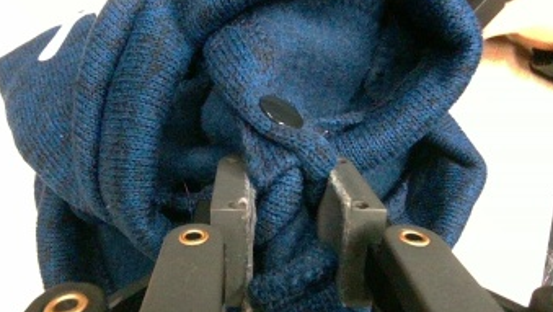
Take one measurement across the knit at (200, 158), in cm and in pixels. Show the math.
Real span ~ 13.9 cm
Edge pixels: (25, 158), (482, 158)
Apparent span = 482 - 25 = 457 px
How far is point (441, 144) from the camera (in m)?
0.115
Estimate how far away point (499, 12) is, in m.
0.278
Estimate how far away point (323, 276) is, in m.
0.084
